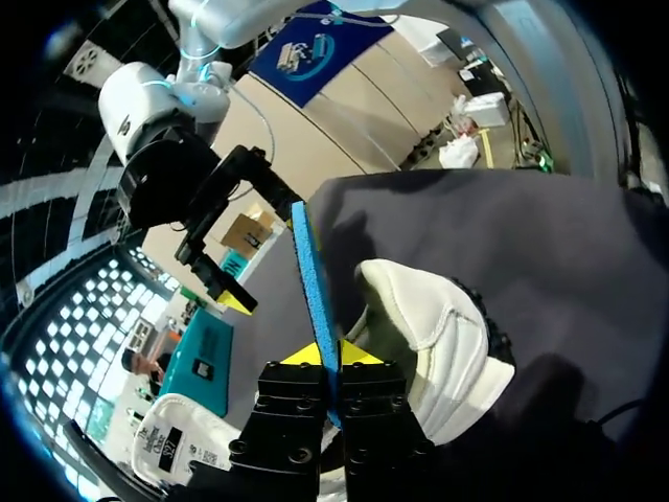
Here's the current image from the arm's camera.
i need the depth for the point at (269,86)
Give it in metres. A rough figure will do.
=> 1.5 m
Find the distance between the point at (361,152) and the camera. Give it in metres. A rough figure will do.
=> 2.0 m
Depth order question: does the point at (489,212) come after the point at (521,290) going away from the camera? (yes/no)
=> yes
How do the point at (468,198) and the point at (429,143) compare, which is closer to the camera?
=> the point at (468,198)
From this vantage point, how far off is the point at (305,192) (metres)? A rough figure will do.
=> 2.0 m
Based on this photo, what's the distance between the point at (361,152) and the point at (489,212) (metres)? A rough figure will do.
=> 2.1 m
